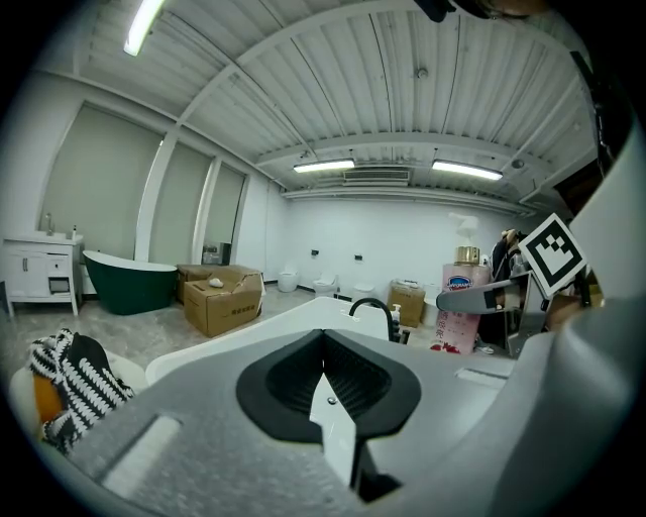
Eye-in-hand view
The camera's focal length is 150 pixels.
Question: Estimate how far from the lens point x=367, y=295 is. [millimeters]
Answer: 2772 mm.

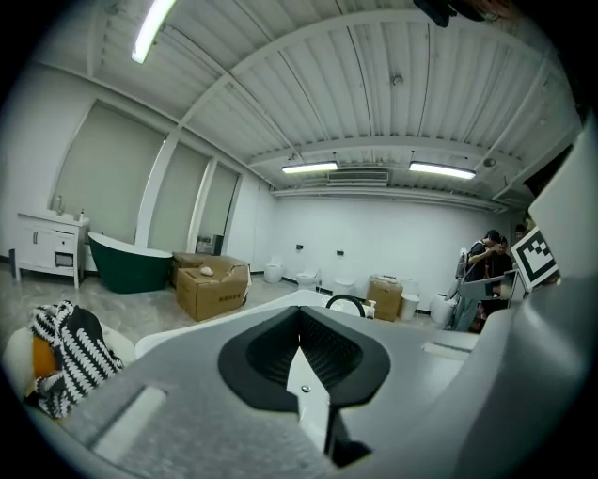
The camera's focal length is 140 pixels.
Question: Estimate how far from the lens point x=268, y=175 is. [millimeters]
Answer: 3718 mm.

